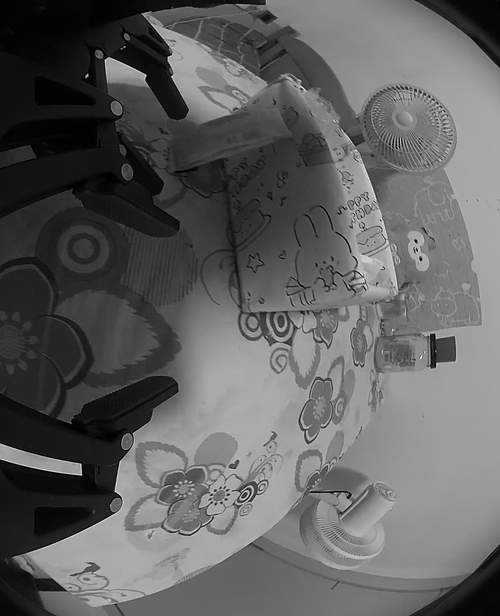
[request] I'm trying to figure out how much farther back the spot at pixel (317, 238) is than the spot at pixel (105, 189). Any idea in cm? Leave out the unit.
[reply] 6.5
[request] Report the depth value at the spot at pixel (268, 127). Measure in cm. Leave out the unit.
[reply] 13.3
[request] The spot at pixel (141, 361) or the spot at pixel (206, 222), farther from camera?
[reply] spot at pixel (206, 222)
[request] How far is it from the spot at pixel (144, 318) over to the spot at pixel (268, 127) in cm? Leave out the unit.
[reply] 15.5
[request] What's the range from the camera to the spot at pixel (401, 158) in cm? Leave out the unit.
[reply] 30.4
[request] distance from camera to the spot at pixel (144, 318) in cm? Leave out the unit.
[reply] 13.1
